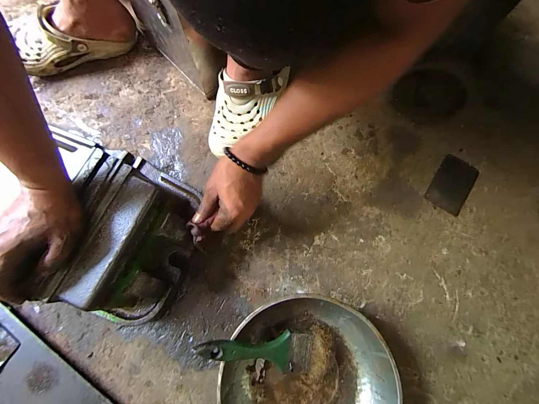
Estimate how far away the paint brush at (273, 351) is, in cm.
35.0
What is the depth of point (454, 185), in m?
0.480
